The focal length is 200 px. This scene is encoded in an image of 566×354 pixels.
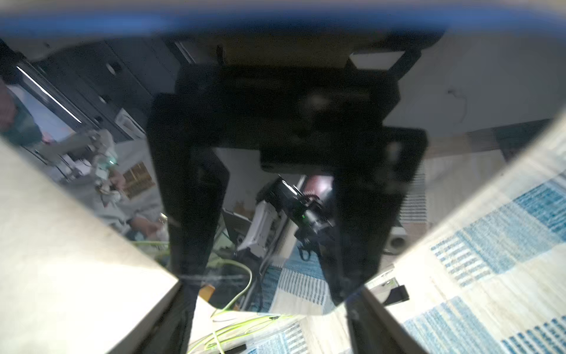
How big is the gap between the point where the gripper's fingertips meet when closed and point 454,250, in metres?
0.56

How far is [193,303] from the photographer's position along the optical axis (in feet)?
0.30

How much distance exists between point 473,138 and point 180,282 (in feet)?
0.37

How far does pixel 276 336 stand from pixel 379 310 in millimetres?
567

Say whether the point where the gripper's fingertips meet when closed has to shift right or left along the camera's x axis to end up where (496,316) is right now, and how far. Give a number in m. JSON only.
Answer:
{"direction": "right", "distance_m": 0.435}

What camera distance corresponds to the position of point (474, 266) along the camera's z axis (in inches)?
16.86

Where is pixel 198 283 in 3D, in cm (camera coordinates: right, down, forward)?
(-3.3, 4.6, 8.7)

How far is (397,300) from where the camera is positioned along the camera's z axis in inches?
17.15

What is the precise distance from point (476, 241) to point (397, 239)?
1.807 feet

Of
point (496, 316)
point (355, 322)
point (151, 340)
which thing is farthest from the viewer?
point (496, 316)

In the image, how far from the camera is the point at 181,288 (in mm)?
81

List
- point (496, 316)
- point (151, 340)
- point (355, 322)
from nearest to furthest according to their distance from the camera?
point (151, 340) → point (355, 322) → point (496, 316)

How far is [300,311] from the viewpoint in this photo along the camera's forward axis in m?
0.10

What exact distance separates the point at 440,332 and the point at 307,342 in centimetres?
32.6

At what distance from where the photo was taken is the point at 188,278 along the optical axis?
8.5 centimetres

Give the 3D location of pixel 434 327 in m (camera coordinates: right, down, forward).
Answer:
(0.347, 0.315, 0.426)

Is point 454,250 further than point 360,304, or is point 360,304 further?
point 454,250

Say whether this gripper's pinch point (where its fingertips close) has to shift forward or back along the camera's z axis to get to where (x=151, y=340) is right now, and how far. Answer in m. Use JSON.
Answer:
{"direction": "back", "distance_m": 0.033}

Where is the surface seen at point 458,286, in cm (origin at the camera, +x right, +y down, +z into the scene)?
(40.1, 23.3, 42.9)

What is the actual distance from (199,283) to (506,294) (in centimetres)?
61.0

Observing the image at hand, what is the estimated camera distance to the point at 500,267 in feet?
1.35

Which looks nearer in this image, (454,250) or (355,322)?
(355,322)

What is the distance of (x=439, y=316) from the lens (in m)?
0.43

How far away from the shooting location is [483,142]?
0.06m

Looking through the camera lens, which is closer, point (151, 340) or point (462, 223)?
point (151, 340)

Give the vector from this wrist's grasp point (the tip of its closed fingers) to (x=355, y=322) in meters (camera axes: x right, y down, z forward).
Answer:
(0.034, 0.009, -0.013)
